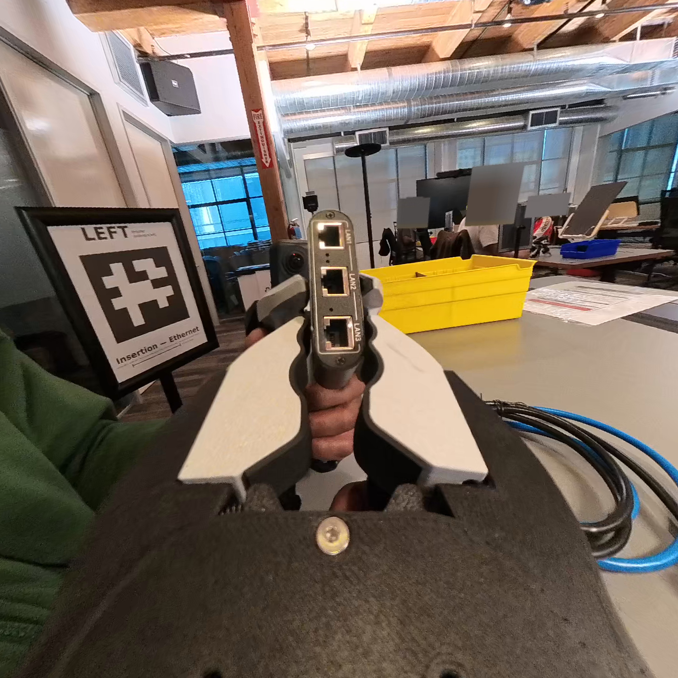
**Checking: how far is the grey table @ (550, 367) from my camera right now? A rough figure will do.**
The distance from the camera to the grey table @ (550, 367) is 0.4 m.

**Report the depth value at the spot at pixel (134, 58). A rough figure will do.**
The distance between the lens and the spot at pixel (134, 58) is 3.0 m.

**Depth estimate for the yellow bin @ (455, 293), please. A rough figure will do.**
The yellow bin @ (455, 293) appears at a camera distance of 0.5 m.

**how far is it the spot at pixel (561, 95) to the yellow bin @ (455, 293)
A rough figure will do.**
distance from the spot at pixel (561, 95) to the yellow bin @ (455, 293) is roughly 6.7 m

